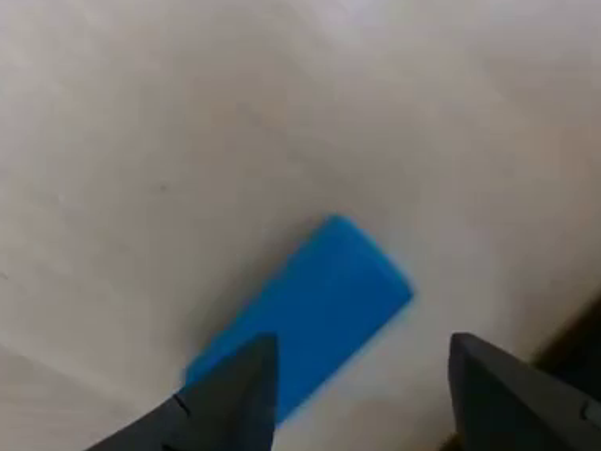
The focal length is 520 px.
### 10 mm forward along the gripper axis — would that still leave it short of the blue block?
yep

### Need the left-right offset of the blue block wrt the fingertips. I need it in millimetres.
Approximately 15 mm to the left.

